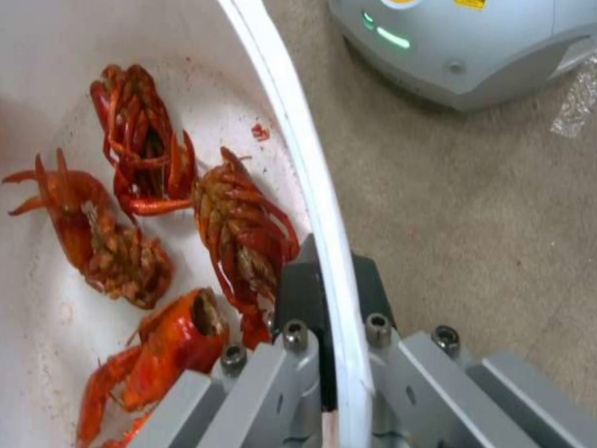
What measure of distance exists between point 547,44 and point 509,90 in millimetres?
113

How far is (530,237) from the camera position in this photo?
63.2cm

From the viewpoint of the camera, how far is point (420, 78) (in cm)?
56.9

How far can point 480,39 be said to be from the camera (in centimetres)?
46.8

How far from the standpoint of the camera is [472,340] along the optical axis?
681 millimetres

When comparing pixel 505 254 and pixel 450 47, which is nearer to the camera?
pixel 450 47

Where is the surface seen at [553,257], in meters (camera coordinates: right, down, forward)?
(0.494, 0.048, 0.622)

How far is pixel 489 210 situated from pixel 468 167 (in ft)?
0.255

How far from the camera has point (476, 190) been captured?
657 mm

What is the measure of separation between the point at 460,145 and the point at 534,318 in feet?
0.986

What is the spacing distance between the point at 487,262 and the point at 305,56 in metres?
0.525

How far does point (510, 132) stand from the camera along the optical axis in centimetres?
63.6

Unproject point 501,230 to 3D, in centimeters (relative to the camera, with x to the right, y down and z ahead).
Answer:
(41.0, 1.0, 64.6)

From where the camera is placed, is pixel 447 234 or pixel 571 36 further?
pixel 447 234

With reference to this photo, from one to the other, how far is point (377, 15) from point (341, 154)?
0.863 feet

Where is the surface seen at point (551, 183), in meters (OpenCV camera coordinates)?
(0.487, -0.058, 0.618)

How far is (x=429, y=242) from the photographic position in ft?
2.261

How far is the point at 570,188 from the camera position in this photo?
0.610 metres

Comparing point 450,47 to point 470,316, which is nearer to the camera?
point 450,47

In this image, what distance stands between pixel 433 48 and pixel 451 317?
42.2cm

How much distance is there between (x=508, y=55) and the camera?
472 mm
